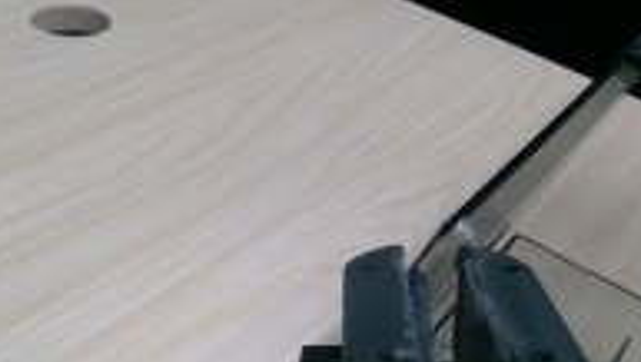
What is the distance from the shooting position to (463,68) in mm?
539

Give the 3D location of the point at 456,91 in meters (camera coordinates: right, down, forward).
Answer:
(0.095, -0.061, 0.504)

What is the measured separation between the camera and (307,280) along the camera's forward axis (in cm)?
32.8

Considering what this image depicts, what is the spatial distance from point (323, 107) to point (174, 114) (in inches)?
3.63

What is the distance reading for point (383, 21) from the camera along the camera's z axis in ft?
1.911

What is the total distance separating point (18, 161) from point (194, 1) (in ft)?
0.758

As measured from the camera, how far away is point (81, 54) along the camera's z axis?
46.9cm

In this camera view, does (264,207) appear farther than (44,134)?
No

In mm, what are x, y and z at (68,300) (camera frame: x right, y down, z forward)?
(-103, 49, 299)

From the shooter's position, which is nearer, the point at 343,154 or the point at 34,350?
the point at 34,350

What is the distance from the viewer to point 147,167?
1.251 feet

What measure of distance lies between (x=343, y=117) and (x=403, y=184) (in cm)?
7.2

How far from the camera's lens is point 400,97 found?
486mm

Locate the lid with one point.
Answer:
[529, 171]

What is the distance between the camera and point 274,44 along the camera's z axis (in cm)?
52.1

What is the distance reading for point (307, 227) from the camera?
35.9cm

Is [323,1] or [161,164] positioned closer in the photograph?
[161,164]
